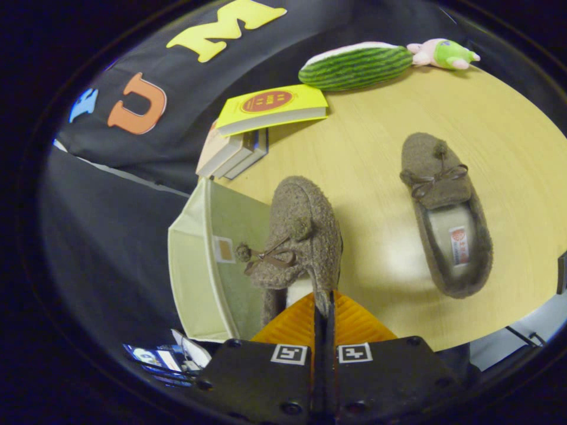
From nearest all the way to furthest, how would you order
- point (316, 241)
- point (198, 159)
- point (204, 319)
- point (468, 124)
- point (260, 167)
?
1. point (316, 241)
2. point (468, 124)
3. point (204, 319)
4. point (260, 167)
5. point (198, 159)

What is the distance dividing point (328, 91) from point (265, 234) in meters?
0.483

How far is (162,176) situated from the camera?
2.818ft

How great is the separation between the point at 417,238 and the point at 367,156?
0.182 m

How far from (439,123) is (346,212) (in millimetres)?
259

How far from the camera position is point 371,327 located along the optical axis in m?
0.078

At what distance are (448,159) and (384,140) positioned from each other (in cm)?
14.9

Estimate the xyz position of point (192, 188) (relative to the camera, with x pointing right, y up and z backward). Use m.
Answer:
(-0.532, 0.154, -0.995)

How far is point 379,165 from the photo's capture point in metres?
0.276

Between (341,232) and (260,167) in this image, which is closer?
(341,232)

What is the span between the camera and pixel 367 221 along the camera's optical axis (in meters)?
0.266

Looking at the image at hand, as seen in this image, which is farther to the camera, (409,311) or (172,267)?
(172,267)

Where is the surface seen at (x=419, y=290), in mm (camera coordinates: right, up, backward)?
(172, -121, -182)

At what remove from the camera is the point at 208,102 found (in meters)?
0.556

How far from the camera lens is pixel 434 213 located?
177mm

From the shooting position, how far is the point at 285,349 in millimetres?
62

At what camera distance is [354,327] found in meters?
0.082
